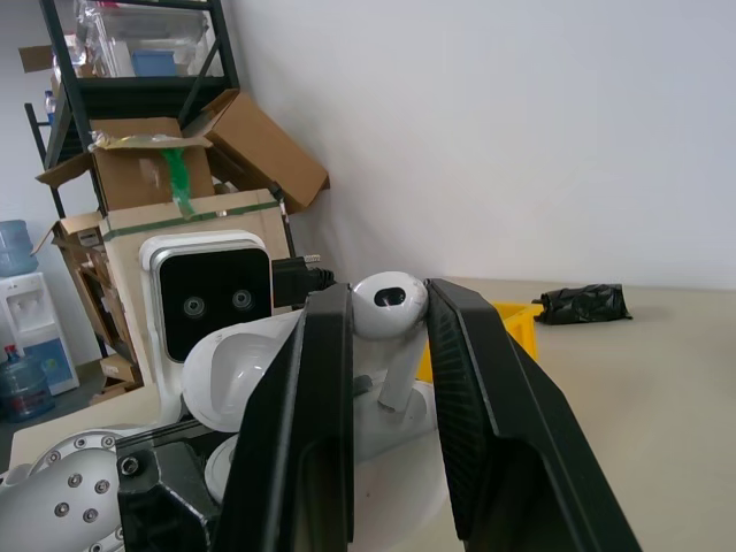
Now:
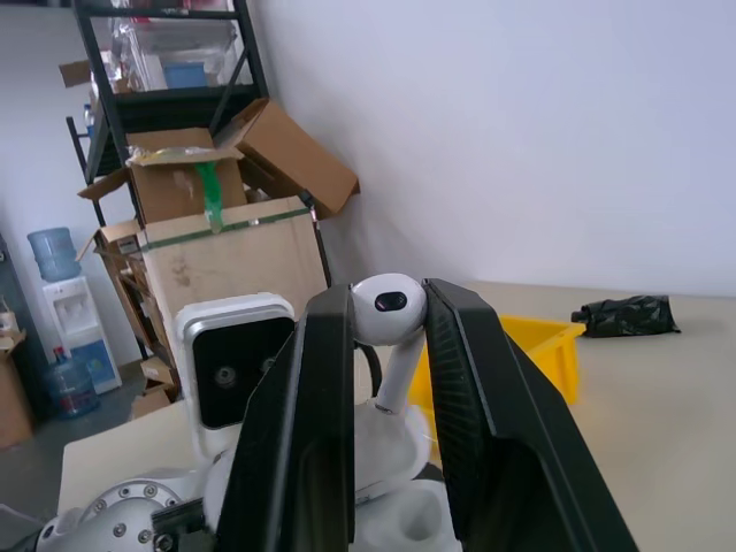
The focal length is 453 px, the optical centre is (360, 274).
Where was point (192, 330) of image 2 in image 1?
[159, 258]
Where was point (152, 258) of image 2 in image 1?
[115, 246]
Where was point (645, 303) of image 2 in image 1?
[600, 290]
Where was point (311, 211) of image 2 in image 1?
[280, 203]
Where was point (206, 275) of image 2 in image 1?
hidden
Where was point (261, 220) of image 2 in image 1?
[229, 211]
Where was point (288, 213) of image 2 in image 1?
[256, 205]
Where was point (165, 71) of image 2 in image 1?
[132, 59]
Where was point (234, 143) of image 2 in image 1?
[202, 133]
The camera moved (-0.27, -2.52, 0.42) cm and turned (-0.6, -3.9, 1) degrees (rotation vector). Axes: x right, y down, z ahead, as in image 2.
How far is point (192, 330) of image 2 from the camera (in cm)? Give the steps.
Match in image 1: (159, 258)
Lens distortion: small
Corrected for the turn = (159, 258) rotated by (0.6, 3.9, -1) degrees = (195, 257)
Disparity in y = 257 − 330 = -73 px
Pixels from centre = 257 − 274 = -17 px
Depth = (focal length × move down − pixels from centre × move ahead) ÷ disparity = (453 × (-2.52) − (-17) × 0.42) ÷ (-73) = (-1141.56 − (-7.14)) ÷ (-73) = -1134.42 ÷ (-73) = 15.5 cm
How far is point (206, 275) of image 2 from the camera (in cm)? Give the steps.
Match in image 1: hidden, so can't triangulate
Depth ≈ 102.7 cm
